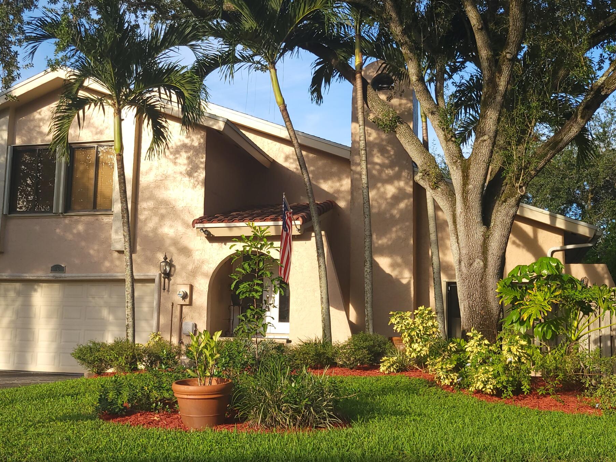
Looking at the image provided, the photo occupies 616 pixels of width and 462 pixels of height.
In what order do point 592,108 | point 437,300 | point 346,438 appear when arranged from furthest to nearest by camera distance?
point 437,300
point 592,108
point 346,438

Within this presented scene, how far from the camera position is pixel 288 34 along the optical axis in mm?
12270

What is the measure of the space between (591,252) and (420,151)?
15652mm

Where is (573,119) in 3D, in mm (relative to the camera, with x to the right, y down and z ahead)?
(4098, -1732, 10763)

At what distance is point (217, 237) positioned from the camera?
13986mm

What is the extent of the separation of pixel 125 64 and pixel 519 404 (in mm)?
8469

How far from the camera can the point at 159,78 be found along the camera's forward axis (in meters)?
12.2

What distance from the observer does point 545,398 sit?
9383mm

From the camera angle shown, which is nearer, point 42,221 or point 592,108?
point 592,108

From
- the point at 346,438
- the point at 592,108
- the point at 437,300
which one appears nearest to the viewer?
the point at 346,438

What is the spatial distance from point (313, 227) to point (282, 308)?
247 cm

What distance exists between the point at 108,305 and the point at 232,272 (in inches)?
113

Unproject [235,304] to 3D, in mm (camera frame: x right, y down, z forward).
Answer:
(-1671, 1671, 15303)

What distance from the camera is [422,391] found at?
953cm

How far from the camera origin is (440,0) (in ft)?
38.9

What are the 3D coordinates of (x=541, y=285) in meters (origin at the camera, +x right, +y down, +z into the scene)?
(3.21, 0.76, 9.57)

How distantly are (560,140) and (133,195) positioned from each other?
8.61 meters

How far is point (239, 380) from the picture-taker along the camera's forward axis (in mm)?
7744

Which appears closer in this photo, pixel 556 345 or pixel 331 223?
pixel 556 345

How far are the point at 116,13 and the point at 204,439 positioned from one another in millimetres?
8317

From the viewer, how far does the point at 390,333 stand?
14.3 m

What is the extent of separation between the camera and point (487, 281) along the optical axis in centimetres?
1056
